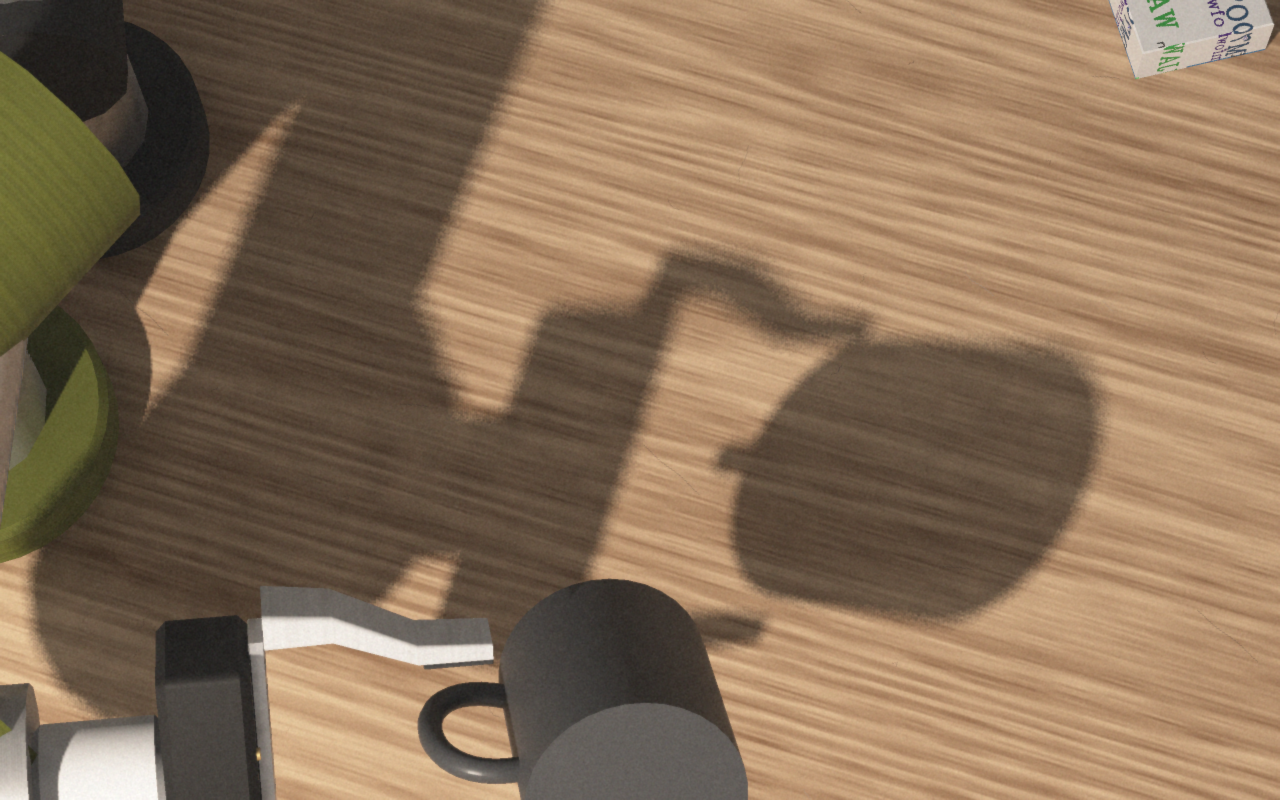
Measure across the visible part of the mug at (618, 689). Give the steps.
Physical size: about 11.6 cm
Edges: (442, 689), (718, 689)
Size in pixels = 718 - 442 = 276 px
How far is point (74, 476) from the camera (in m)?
1.395
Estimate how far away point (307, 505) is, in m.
1.424
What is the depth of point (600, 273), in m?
1.466
